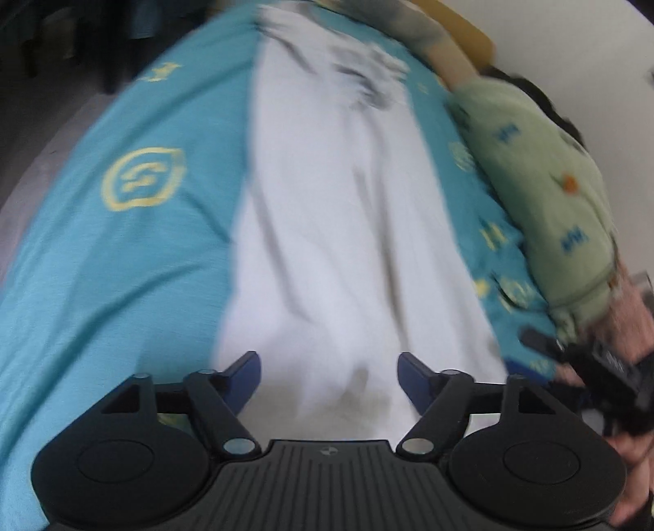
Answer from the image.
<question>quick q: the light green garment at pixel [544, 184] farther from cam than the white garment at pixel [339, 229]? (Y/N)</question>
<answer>Y.</answer>
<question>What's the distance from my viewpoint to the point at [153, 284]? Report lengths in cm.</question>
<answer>18.1 cm.</answer>
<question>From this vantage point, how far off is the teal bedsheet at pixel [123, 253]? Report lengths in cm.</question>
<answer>17.6 cm.</answer>
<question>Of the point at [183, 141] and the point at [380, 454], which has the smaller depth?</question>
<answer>The point at [380, 454].</answer>
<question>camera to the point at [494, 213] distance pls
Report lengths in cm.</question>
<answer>51.3 cm.</answer>
